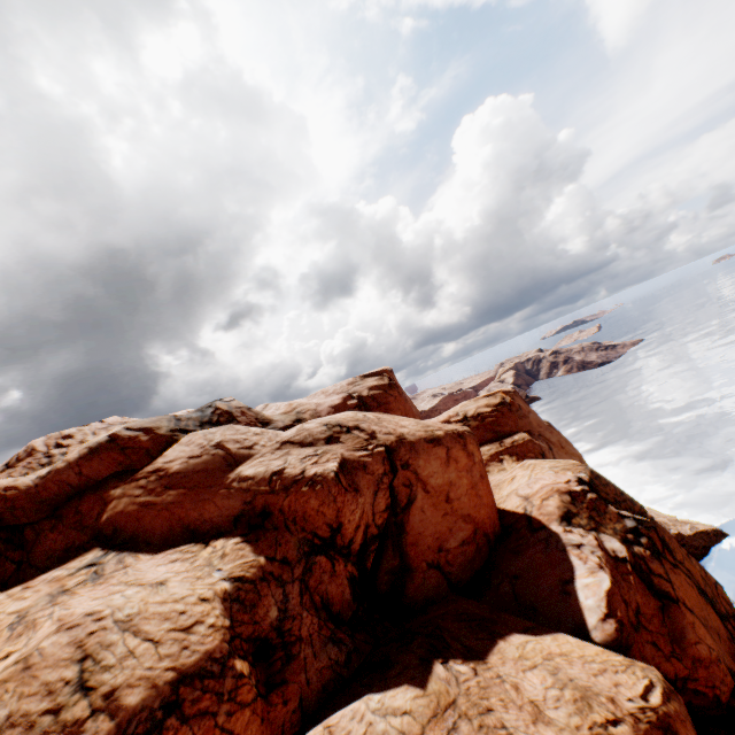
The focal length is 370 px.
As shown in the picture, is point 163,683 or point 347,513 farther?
point 347,513

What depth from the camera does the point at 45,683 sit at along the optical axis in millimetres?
9508

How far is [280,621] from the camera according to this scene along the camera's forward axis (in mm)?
15141

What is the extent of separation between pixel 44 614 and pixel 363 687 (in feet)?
38.0

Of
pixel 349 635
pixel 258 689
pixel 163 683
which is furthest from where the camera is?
pixel 349 635

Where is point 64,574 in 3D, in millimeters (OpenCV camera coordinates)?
(-12905, 8840, 15672)

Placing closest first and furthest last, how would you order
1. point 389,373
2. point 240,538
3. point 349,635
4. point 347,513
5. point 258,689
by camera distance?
1. point 258,689
2. point 349,635
3. point 240,538
4. point 347,513
5. point 389,373

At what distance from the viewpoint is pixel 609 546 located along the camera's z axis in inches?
819

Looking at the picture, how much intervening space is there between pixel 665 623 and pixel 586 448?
55205 millimetres

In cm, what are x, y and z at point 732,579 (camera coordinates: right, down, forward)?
(3049, 1772, 3073)

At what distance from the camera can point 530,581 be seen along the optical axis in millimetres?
20797

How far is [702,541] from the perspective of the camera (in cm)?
3466

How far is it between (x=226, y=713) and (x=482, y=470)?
19.8 m

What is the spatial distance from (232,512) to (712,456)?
60.0 metres

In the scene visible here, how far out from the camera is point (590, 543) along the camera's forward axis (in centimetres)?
2066

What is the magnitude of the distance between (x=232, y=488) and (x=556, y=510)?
1982cm

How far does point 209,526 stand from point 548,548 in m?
19.0

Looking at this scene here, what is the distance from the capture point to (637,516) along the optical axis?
23.5 m

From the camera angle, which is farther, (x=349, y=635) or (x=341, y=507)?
(x=341, y=507)

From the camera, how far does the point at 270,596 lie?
1536 cm

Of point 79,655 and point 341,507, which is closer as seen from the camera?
point 79,655

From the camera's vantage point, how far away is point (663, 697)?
12.9 m

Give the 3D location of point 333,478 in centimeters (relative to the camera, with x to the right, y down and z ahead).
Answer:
(-178, 583, 1933)
